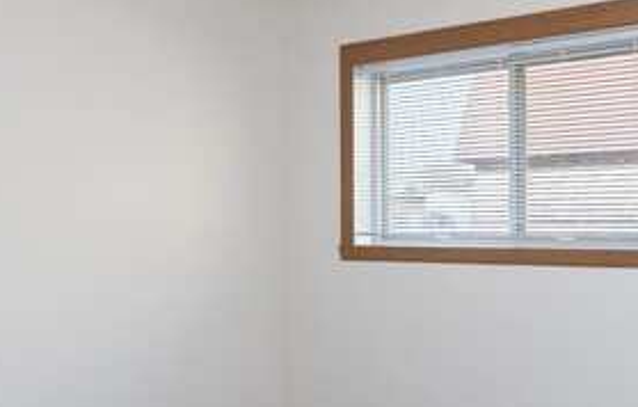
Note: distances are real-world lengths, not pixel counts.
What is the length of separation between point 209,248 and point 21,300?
0.87 m

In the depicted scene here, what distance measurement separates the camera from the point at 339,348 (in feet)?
11.5

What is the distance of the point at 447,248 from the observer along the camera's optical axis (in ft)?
10.2

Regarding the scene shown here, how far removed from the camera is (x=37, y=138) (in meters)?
2.86

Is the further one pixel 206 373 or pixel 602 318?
pixel 206 373

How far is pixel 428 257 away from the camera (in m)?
3.16

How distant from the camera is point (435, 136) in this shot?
3258 mm

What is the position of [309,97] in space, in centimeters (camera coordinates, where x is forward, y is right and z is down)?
(370, -2, -51)

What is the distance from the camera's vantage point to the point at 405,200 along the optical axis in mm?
3365

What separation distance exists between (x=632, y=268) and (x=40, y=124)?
87.2 inches

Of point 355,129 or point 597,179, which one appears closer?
point 597,179

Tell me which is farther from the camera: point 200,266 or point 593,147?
point 200,266

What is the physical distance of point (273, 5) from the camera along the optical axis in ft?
12.4

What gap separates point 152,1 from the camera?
328 cm

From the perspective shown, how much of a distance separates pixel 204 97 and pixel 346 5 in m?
0.79

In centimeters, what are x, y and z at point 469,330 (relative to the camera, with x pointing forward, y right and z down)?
(300, 65, 54)

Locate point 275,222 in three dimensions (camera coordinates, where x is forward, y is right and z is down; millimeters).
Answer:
(3736, -194, 105)

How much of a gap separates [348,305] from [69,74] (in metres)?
1.49

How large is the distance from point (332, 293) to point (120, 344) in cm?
97

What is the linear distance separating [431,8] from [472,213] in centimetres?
92

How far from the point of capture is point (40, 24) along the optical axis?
9.52 feet
